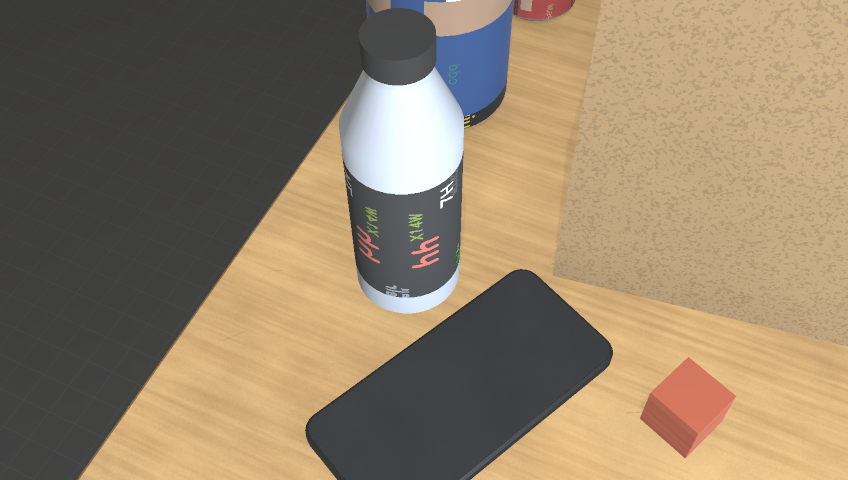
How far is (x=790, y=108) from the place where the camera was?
354mm

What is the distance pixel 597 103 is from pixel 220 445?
231 millimetres

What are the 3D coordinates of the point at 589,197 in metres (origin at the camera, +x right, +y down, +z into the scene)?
(0.076, -0.020, 0.429)

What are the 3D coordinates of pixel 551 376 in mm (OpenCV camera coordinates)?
(61, 65, 443)

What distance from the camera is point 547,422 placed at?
1.438ft

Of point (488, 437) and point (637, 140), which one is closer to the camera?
point (637, 140)

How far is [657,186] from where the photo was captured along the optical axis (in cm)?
41.0

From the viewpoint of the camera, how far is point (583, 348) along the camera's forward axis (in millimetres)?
452

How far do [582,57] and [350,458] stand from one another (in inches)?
11.78

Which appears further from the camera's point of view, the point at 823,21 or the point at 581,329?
the point at 581,329

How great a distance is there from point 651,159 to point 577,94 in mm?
175

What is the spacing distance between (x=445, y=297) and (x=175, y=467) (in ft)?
0.506

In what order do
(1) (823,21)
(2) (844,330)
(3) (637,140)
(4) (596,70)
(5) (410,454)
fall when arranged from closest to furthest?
(1) (823,21) → (4) (596,70) → (3) (637,140) → (5) (410,454) → (2) (844,330)

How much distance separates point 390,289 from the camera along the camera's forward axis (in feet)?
1.504

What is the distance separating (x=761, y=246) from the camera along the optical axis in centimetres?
42.1

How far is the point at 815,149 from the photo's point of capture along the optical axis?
366 millimetres

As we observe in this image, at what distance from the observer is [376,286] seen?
0.462 m
